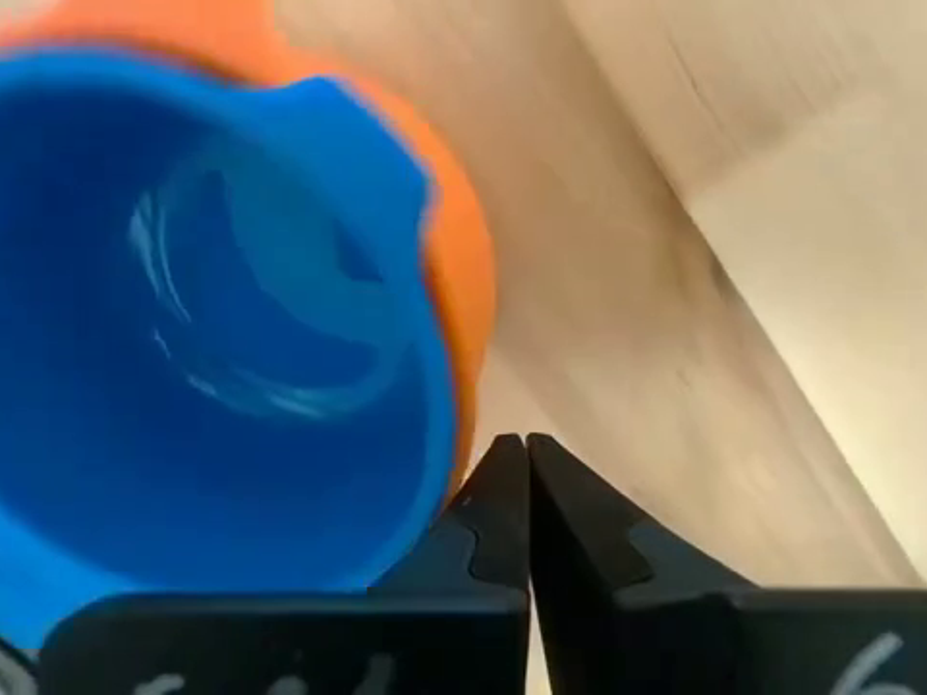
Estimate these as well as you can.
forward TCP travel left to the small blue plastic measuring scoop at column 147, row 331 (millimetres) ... 34
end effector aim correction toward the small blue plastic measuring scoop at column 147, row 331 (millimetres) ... left 81 and up 12
